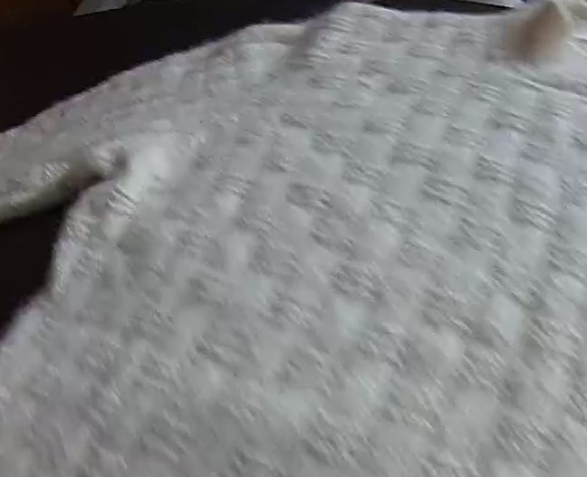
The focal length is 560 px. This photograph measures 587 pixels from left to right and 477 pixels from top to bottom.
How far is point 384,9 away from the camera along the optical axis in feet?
1.068

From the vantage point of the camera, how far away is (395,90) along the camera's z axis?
10.54 inches

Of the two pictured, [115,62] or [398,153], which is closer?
[398,153]

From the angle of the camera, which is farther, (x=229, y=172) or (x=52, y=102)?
(x=52, y=102)

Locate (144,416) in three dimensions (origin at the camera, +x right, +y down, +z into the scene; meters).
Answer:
(-0.048, 0.056, 0.168)

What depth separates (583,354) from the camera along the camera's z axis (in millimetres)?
153

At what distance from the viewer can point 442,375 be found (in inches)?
6.23

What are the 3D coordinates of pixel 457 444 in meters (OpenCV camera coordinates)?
(0.046, 0.056, 0.142)

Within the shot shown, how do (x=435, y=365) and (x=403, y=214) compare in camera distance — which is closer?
(x=435, y=365)

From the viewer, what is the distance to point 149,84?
32.7 cm

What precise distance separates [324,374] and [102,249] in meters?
0.119

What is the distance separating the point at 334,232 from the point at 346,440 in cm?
8.3

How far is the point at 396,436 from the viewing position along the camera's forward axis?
147 millimetres

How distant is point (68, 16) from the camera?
0.606 m

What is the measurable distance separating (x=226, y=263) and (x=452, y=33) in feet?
0.645

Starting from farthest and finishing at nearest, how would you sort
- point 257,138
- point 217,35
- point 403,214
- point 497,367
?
1. point 217,35
2. point 257,138
3. point 403,214
4. point 497,367

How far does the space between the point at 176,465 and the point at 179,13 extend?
431mm

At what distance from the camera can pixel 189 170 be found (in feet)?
0.836

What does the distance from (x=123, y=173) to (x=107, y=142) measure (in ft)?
0.119

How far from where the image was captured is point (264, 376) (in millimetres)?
170

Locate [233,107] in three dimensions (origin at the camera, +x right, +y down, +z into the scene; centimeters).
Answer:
(-3.1, -6.9, 28.6)

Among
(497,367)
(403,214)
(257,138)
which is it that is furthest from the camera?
(257,138)

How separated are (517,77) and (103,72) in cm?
31.9
